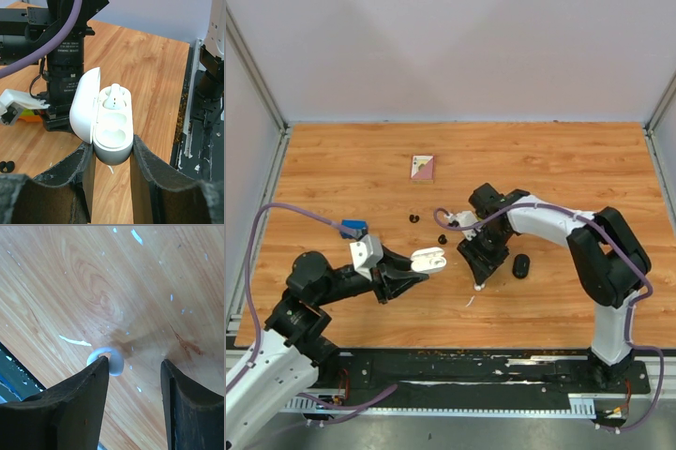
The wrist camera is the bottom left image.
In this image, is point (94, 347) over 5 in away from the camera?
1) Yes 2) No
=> 1
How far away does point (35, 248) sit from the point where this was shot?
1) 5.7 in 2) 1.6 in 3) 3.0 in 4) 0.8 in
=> 1
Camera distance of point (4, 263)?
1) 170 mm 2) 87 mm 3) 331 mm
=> 1
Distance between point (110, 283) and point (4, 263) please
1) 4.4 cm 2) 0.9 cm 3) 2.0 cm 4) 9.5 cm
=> 4
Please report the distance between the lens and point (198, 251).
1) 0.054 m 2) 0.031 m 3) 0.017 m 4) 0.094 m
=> 4
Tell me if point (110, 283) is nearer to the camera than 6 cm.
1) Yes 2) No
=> 2
